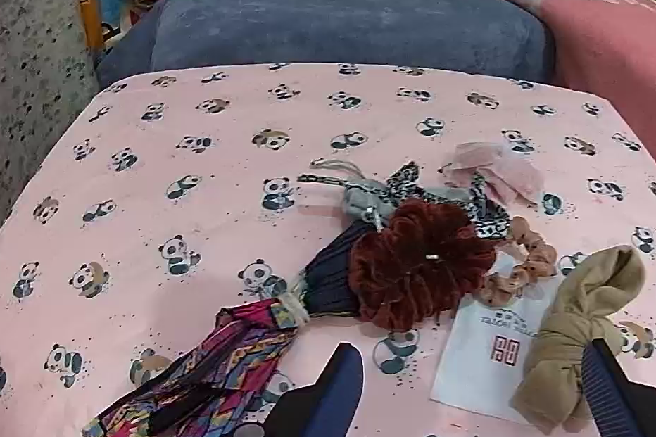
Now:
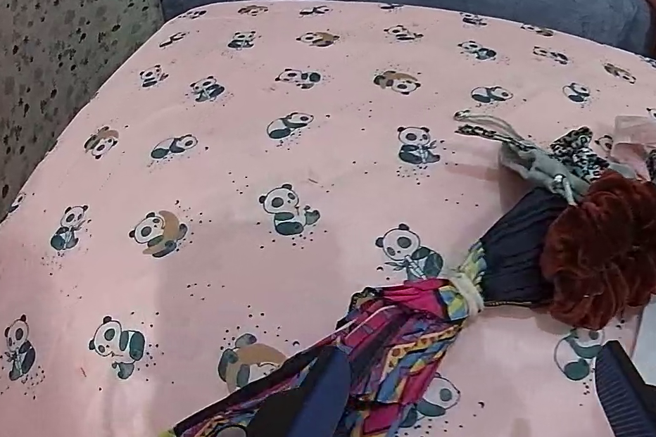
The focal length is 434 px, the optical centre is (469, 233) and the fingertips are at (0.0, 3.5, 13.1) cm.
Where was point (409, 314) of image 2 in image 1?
[250, 326]
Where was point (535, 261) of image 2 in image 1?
[346, 278]
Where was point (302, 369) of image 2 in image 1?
[176, 369]
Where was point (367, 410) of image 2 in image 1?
[223, 397]
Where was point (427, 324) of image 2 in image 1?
[262, 332]
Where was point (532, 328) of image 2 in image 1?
[355, 334]
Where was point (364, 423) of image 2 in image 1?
[220, 406]
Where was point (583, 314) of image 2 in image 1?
[386, 319]
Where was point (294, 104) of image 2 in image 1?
[188, 168]
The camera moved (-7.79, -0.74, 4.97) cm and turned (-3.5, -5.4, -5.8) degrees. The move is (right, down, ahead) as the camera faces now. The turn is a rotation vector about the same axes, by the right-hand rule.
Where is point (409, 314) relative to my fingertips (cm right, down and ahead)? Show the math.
Same point in image 1: (250, 326)
Lens distortion: too large to triangulate
Depth ≈ 17.5 cm
Right of the camera = (x − centre x) × depth / focal length = (409 − 469) × 17.5 / 434 = -2.4 cm
Down from the camera = (y − centre y) × depth / focal length = (314 − 233) × 17.5 / 434 = 3.3 cm
From the fingertips = (right, down, depth) − fingertips = (-2.4, 3.3, 17.5) − (0.0, 3.5, 13.1) = (-2.4, -0.2, 4.4) cm
Between the fingers? no
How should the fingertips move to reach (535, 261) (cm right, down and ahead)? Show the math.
Same point in image 1: (346, 278)
Lens distortion: small
Without the rotation = (346, 278) rotated by (3.5, 5.4, 5.8) degrees = (387, 240)
Shift in x = 387 − 535 = -148 px
Pixels from centre = 387 − 469 = -82 px
Depth = (focal length × move right − pixels from centre × move ahead) / shift = (434 × (-7.79) − (-82) × 4.97) / (-148) = (-3380.86 − (-407.54)) / (-148) = -2973.32 / (-148) = 20.1 cm
Right of the camera = (x − centre x) × depth / focal length = (535 − 469) × 20.1 / 434 = 3.1 cm
Down from the camera = (y − centre y) × depth / focal length = (261 − 233) × 20.1 / 434 = 1.3 cm
From the fingertips = (right, down, depth) − fingertips = (3.1, 1.3, 20.1) − (0.0, 3.5, 13.1) = (3.1, -2.2, 7.0) cm
Between the fingers? no
